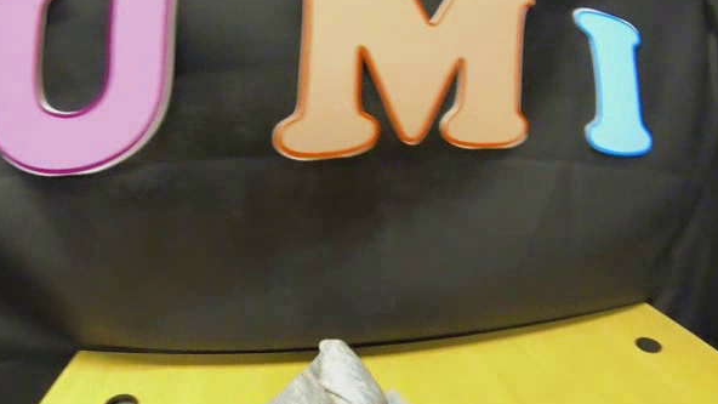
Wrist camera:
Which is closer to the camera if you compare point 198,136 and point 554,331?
That's point 198,136.
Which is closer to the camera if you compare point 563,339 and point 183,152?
That's point 183,152.
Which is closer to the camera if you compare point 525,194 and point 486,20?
That's point 486,20.
